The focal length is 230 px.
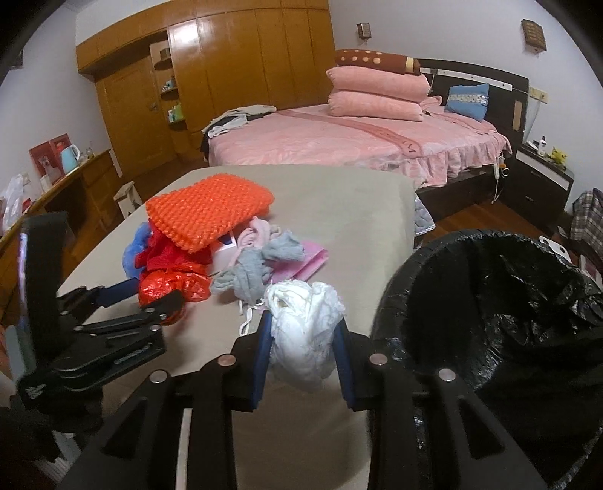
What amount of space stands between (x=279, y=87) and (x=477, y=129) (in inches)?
105.10

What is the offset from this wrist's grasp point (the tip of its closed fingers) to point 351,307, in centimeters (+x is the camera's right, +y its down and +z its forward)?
(4.5, 0.9, 7.6)

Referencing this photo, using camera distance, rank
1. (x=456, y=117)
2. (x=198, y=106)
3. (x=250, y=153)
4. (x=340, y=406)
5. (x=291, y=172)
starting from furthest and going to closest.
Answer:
(x=198, y=106) > (x=456, y=117) > (x=250, y=153) > (x=291, y=172) > (x=340, y=406)

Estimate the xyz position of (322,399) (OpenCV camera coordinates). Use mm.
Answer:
(15, 104, 146)

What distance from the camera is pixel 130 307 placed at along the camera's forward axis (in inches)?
9.08

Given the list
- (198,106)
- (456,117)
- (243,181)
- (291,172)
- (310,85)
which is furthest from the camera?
(310,85)

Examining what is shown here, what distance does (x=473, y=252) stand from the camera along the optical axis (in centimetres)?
23.5

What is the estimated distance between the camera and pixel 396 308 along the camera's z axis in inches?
6.89

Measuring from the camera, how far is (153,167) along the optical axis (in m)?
2.937

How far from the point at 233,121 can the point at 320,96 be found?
2.239 m

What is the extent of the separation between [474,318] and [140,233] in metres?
0.451

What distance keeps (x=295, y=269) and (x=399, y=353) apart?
0.397ft

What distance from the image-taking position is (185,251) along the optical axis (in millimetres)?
227

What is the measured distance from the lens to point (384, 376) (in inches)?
2.61

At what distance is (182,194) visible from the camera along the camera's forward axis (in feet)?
0.782

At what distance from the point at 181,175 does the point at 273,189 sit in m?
2.502

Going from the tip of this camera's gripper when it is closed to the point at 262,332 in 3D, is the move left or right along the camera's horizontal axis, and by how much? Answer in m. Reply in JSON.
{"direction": "left", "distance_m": 0.019}

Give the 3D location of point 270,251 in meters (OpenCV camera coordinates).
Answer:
(-0.028, -0.005, 0.207)

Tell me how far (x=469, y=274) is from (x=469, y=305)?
0.046m

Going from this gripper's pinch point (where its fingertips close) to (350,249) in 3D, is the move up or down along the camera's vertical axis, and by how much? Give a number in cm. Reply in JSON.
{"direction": "up", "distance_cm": 4.6}

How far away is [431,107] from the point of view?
57.26 inches

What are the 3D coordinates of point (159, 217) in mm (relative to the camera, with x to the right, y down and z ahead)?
(-149, -42, 207)

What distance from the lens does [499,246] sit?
22.7 cm

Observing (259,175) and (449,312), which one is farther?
(259,175)

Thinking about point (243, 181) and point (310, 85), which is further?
point (310, 85)

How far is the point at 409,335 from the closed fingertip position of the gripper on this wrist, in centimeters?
9.9

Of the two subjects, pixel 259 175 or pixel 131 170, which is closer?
pixel 259 175
